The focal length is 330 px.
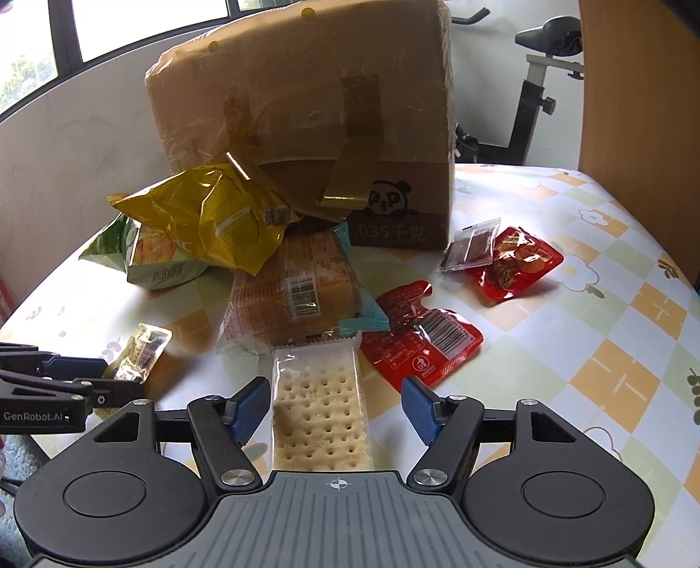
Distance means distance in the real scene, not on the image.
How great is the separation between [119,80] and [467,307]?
4.250 ft

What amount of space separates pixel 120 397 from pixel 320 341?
0.437 feet

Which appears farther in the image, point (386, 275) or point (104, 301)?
point (104, 301)

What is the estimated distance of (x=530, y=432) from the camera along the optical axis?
6.7cm

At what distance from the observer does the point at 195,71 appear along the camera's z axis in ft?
0.710

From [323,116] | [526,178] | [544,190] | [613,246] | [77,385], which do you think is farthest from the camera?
[526,178]

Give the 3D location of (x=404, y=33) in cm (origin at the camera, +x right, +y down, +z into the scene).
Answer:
(4.4, -18.5, 16.2)

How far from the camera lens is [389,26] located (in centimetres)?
16.0

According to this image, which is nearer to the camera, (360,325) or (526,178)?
(360,325)

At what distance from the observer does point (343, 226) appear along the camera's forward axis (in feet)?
0.842

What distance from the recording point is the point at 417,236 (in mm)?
271

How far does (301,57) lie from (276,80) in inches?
1.14

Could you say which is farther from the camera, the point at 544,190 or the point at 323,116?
the point at 544,190

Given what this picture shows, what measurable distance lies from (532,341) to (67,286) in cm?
57.0

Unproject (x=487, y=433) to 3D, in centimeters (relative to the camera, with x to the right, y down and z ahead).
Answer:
(4.4, 3.8, 8.4)

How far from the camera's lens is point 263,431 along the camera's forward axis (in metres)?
0.171

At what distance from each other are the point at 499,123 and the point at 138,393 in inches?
54.41

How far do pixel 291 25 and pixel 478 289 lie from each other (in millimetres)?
247

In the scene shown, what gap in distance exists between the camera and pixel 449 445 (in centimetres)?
6.8

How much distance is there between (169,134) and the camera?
27.4cm

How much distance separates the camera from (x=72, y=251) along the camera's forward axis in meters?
0.938

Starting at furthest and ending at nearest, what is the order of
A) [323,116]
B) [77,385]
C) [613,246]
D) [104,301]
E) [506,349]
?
1. [104,301]
2. [613,246]
3. [323,116]
4. [506,349]
5. [77,385]

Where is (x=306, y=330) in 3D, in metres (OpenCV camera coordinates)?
(-0.020, 0.016, 0.200)
